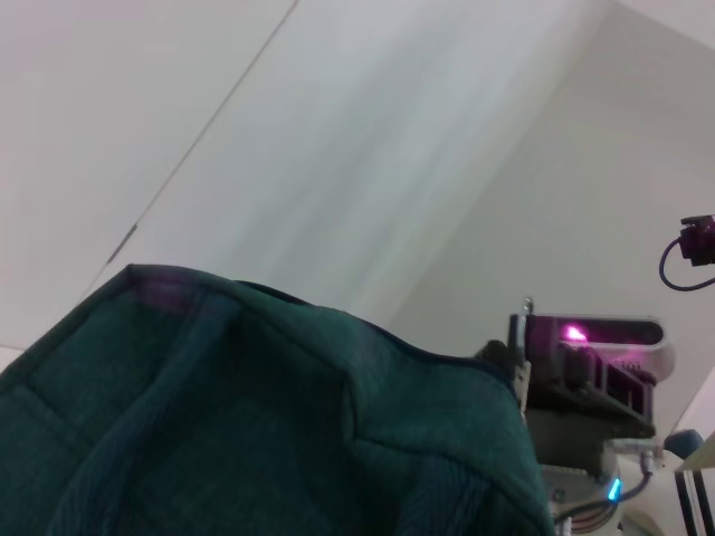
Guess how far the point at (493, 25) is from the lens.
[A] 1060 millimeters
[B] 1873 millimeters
[A] 1060 millimeters

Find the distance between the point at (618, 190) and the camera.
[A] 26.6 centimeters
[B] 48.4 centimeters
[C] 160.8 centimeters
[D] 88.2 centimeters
[C] 160.8 centimeters

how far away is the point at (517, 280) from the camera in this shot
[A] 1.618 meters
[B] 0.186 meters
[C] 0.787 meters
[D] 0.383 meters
[A] 1.618 meters

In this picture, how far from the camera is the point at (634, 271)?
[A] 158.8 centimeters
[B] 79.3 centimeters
[A] 158.8 centimeters

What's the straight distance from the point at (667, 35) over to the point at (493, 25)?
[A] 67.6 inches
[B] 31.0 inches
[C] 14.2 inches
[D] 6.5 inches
[B] 31.0 inches

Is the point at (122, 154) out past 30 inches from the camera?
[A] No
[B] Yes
[A] No

